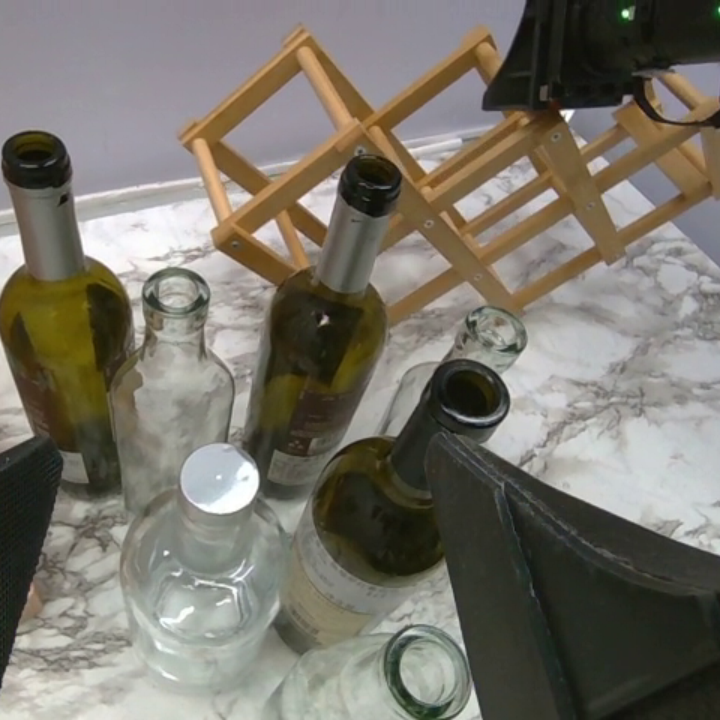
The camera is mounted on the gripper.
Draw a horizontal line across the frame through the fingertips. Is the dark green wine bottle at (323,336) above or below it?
above
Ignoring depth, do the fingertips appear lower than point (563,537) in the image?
no
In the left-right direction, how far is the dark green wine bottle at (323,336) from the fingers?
1.4in right
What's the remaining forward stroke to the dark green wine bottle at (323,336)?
around 6.4in
